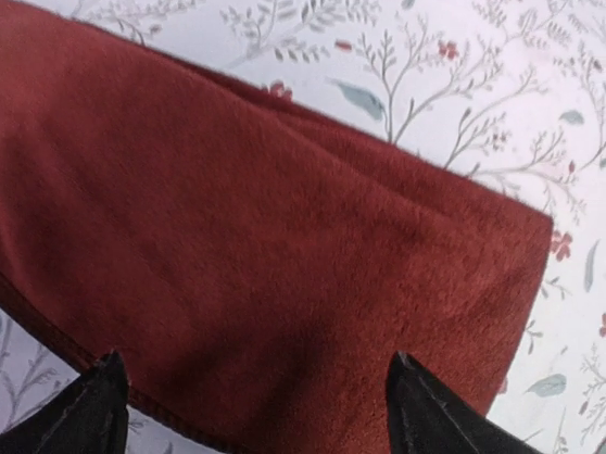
Q: Relative to the gripper, how far over to the left or right is the dark red towel at 151,209?
A: 4.2 cm left
Q: Going 3 cm along the direction the fingers point: short of the dark red towel at 151,209 still? True or false?
A: True
